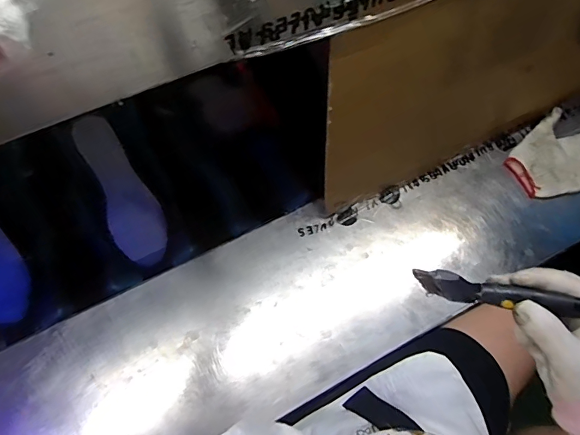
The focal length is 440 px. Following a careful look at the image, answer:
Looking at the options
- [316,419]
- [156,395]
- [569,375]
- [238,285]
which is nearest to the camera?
[569,375]

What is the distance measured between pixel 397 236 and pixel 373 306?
0.353ft

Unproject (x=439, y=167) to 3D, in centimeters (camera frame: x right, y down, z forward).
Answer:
(23.2, -7.8, 66.6)

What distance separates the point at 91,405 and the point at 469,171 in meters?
0.605

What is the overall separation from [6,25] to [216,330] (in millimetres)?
448

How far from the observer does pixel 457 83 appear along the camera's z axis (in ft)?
1.967

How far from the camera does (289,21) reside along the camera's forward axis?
33.7 centimetres

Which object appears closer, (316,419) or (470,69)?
(316,419)

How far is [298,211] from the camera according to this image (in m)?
0.643

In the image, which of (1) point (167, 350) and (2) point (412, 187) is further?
(2) point (412, 187)

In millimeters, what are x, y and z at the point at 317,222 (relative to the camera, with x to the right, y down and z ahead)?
(40, 7, 631)

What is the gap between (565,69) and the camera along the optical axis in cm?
63.1

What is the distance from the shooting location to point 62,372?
1.844 feet

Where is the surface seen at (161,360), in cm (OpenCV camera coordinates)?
(-16.0, 17.9, 56.3)

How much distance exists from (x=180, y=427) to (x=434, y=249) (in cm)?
40.0

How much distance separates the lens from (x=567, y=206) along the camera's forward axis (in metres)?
0.631

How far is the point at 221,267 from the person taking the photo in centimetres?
61.9

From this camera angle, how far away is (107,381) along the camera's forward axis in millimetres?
555

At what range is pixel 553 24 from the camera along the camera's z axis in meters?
0.533

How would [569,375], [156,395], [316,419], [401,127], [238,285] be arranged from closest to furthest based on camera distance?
[569,375] < [316,419] < [156,395] < [238,285] < [401,127]

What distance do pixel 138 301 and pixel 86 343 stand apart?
77mm

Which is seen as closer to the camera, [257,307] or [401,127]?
[257,307]

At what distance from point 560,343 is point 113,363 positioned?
49.9 cm
